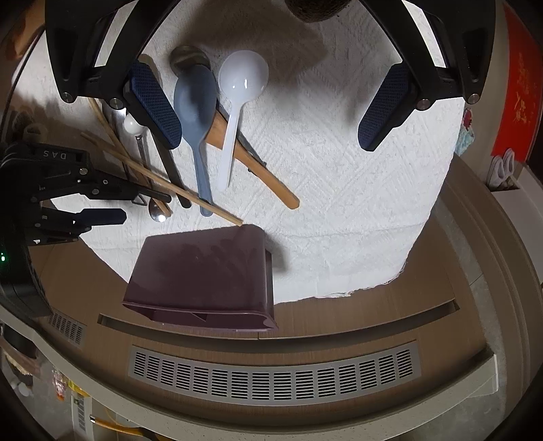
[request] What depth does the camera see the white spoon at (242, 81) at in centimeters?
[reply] 13.0 centimeters.
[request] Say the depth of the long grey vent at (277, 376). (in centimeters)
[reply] 27.8 centimeters.
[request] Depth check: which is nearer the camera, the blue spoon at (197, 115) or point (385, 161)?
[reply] The blue spoon at (197, 115).
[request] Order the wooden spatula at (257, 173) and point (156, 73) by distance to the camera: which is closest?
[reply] Point (156, 73).
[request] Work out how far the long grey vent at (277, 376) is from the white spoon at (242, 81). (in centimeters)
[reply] 41.0 centimeters.
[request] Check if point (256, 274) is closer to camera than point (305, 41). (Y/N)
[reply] N.
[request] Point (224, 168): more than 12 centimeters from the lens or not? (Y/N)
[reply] Y.
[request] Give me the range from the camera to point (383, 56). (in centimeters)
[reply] 11.0 centimeters.
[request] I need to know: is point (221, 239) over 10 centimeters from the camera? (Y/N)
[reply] Y.
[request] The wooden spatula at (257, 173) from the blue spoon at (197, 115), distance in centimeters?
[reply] 7.7 centimeters.
